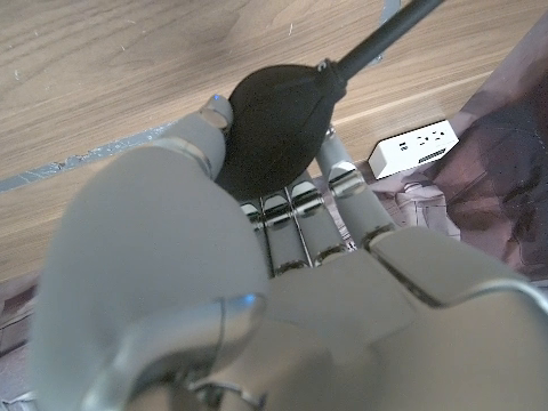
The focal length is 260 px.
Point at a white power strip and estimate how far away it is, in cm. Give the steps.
Pixel: (403, 152)
Opposite edges: (407, 133), (418, 165)
Span in pixels = sqrt((418 - 407)**2 + (165 - 133)**2) = 34 px
True span ~ 6.7 cm
Depth = focal length * true span / span in pixels = 260 * 6.7 / 34 = 51.2 cm
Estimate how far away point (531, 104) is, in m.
0.511
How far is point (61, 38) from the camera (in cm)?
18.2
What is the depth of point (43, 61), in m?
0.192
